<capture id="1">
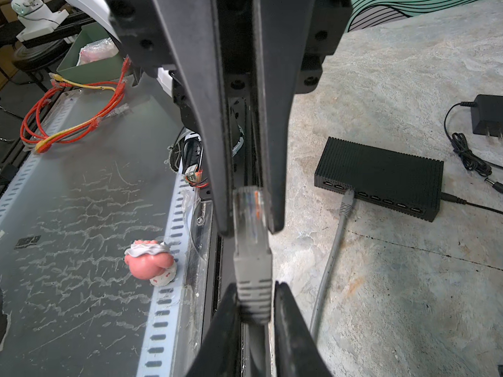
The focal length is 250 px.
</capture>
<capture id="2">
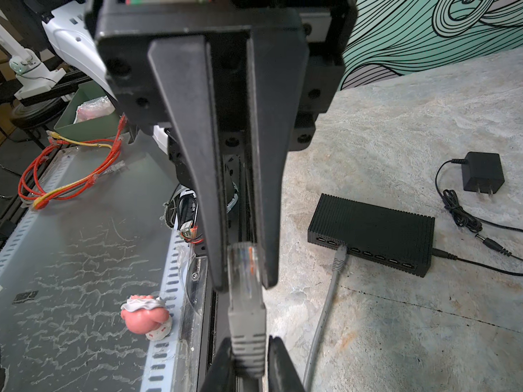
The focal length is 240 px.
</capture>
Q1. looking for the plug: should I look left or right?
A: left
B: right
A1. B: right

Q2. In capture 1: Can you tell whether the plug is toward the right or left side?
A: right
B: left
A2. A: right

